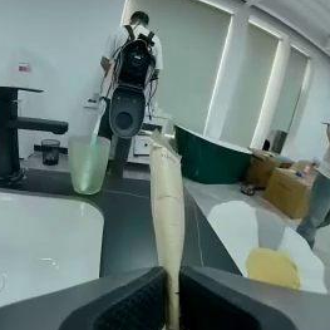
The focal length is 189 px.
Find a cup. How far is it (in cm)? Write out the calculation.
Pixel: (87, 165)
Edge pixels: (69, 165), (107, 165)
Apparent size = 107 − 69 = 38 px
Actual size ≈ 6.7 cm
Distance from the camera = focal length × actual size / apparent size = 189 × 6.7 / 38 = 33.3 cm
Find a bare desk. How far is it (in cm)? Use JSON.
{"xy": [136, 231], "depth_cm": 28.5}
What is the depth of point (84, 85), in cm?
223.9
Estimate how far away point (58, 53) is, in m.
1.974
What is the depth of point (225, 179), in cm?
269.8
